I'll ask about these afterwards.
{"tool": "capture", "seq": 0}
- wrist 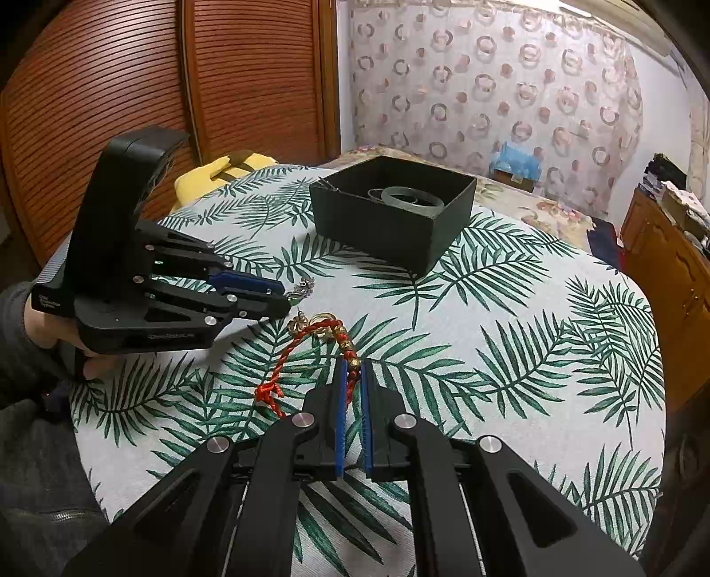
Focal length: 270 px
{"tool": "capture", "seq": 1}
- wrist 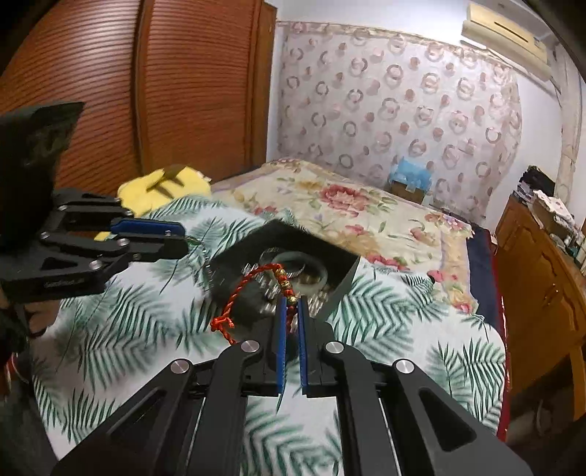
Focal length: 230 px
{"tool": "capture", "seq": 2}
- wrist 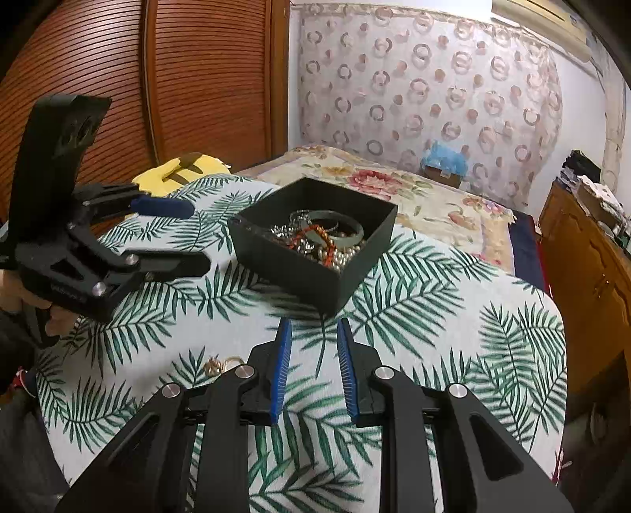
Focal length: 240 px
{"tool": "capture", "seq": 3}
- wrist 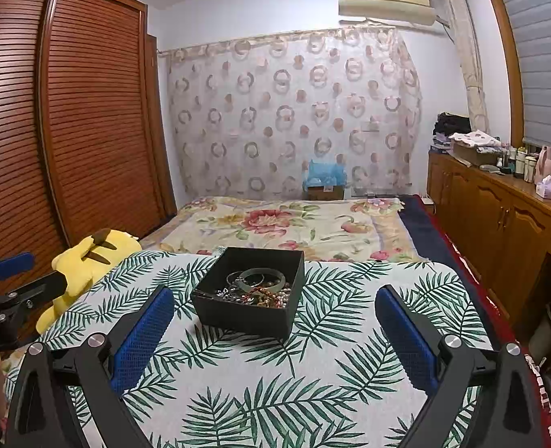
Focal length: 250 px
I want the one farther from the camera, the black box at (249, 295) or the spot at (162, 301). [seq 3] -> The black box at (249, 295).
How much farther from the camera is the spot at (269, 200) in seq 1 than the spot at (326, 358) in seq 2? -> 86.7 cm.
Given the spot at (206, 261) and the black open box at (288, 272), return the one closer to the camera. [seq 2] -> The spot at (206, 261).
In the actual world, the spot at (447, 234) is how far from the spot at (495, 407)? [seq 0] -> 15.4 cm.
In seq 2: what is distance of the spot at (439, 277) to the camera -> 24.4 cm.
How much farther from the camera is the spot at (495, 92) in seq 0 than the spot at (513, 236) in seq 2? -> 47.4 cm.
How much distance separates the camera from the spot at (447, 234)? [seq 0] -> 23.2 cm.
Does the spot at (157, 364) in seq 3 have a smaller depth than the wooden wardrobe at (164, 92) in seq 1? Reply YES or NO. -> YES.
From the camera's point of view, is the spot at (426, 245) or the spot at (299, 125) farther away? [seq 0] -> The spot at (299, 125).
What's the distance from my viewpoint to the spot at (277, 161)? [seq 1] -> 143.7 cm.
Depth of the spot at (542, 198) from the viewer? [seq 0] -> 103.7 cm.
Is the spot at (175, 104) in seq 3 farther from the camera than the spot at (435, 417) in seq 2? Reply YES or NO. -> YES.
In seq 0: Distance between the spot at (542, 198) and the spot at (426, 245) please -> 128.6 cm.
